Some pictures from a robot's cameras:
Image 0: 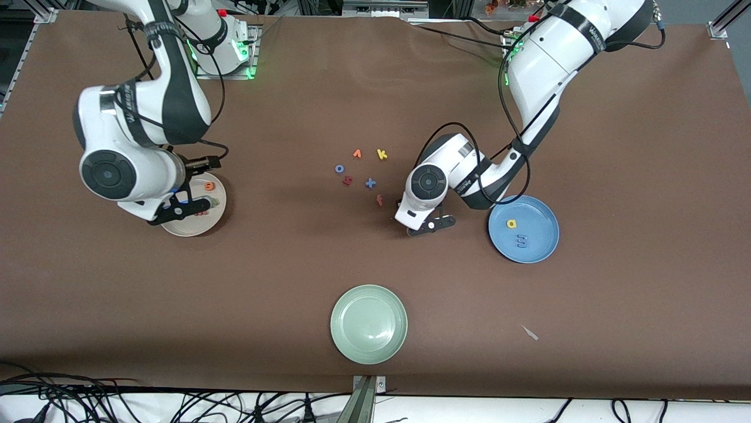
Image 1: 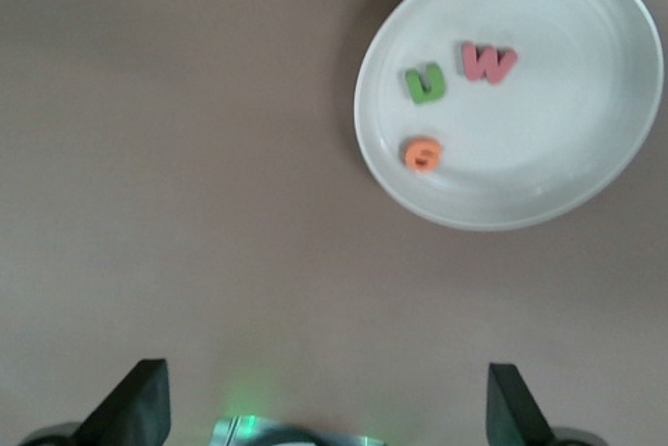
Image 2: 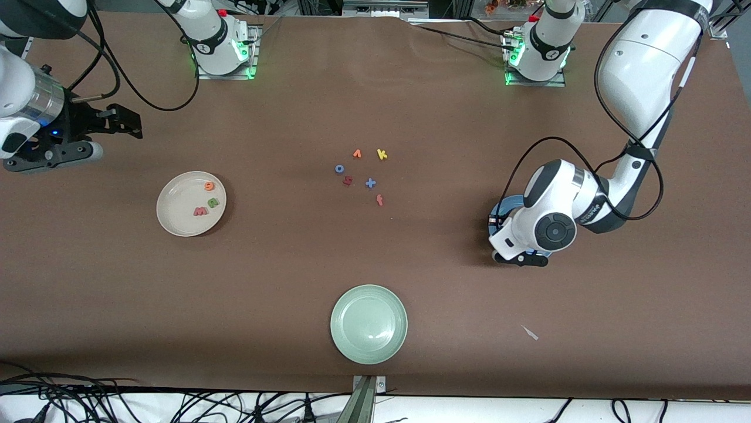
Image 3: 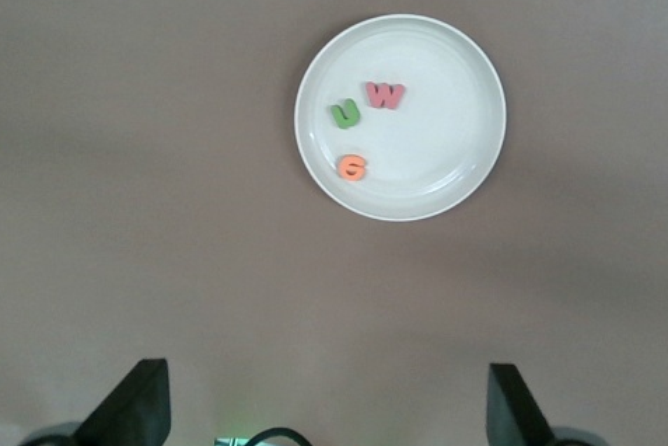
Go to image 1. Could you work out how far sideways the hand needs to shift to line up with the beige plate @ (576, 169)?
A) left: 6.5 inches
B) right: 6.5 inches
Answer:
B) right: 6.5 inches
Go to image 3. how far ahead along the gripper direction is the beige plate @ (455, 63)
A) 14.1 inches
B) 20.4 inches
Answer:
A) 14.1 inches
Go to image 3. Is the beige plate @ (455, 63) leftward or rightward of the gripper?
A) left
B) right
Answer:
B) right
